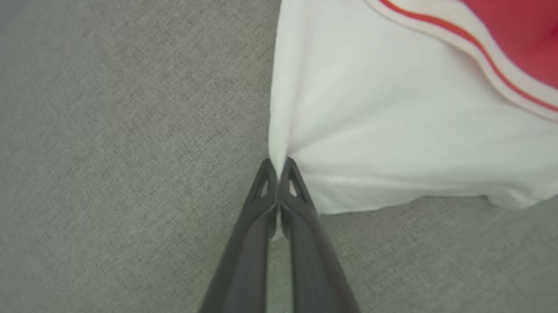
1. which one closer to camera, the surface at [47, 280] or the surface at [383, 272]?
the surface at [383, 272]
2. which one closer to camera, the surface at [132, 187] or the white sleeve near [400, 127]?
the white sleeve near [400, 127]
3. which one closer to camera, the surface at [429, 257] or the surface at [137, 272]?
the surface at [429, 257]
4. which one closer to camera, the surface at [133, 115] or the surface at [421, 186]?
the surface at [421, 186]
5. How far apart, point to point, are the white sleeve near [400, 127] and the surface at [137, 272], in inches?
approx. 6.5 inches
